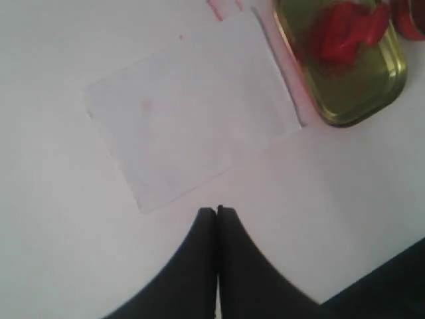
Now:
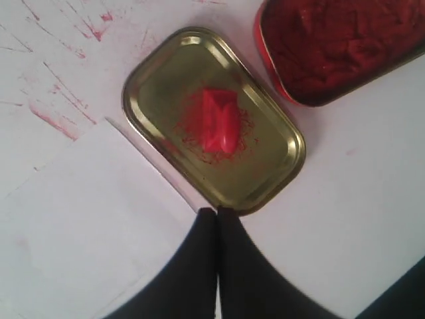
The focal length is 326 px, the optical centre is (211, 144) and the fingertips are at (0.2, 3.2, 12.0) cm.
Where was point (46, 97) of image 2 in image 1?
out of view
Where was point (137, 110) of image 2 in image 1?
[282, 7]
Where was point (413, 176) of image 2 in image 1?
out of view
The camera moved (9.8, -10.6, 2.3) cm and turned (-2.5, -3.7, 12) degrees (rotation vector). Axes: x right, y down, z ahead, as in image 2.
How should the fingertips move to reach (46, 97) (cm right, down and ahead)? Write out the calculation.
Match in image 1: out of view, so can't triangulate
Depth by eye ≈ 22.3 cm
Right of the camera ≈ -11.1 cm
Down from the camera ≈ -3.2 cm
Offset = (right, down, depth) - fingertips = (-11.1, -3.2, 22.3) - (0.2, 3.2, 12.0) = (-11.3, -6.4, 10.3) cm
Between the fingers? no
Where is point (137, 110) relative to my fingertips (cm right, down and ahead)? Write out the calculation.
Match in image 1: (282, 7)
Lens distortion: small
With the camera's turn undone = (282, 7) rotated by (2.5, 3.7, -12) degrees = (273, -27)
Shift in y = -27 - 110 = -137 px
Pixels from centre = -27 - 144 = -171 px
Depth = (focal length × move down - pixels from centre × move ahead) / shift = (326 × (-10.6) - (-171) × 2.3) / (-137) = (-3455.6 - (-393.3)) / (-137) = -3062.3 / (-137) = 22.4 cm
Right of the camera = (x - centre x) × depth / focal length = (137 - 211) × 22.4 / 326 = -5.1 cm
Down from the camera = (y - centre y) × depth / focal length = (110 - 144) × 22.4 / 326 = -2.3 cm
Offset = (right, down, depth) - fingertips = (-5.1, -2.3, 22.4) - (0.2, 3.2, 12.0) = (-5.3, -5.5, 10.4) cm
Between the fingers? no
